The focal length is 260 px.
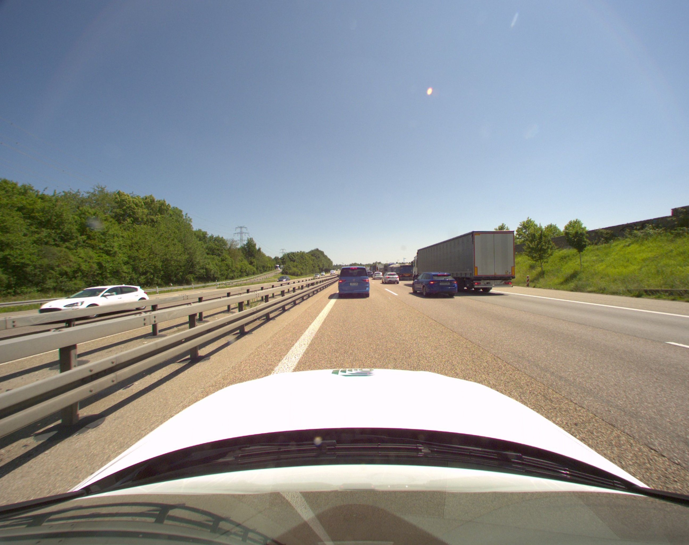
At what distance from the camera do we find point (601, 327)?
6673mm

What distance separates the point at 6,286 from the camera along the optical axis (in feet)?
75.6

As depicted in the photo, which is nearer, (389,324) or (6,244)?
(389,324)

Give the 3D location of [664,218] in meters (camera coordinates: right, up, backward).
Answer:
(25.99, 4.29, -21.22)

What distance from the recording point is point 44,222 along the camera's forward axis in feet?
97.1

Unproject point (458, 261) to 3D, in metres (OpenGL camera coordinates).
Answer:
(7.73, 0.66, -18.19)

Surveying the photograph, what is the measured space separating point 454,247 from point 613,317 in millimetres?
11519

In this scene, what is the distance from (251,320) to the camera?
6358mm

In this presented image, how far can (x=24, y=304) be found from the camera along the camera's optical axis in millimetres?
20599

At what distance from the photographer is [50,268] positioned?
91.4ft

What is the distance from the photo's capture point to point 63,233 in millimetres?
31097

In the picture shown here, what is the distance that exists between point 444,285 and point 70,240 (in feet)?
143

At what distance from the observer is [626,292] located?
14.8m

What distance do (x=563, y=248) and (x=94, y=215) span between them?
199 ft

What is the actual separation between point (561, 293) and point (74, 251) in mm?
50427

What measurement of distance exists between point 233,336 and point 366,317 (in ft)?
14.0

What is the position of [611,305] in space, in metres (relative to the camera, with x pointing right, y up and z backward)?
(10.84, -1.41, -10.67)

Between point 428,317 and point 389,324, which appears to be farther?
point 428,317

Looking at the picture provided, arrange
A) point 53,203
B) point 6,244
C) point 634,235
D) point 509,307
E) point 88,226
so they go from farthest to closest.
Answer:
point 88,226
point 53,203
point 6,244
point 634,235
point 509,307

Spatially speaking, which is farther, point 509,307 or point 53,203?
point 53,203

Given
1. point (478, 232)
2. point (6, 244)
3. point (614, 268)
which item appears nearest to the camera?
point (478, 232)

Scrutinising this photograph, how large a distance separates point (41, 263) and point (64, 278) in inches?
134

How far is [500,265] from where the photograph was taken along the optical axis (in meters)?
15.7
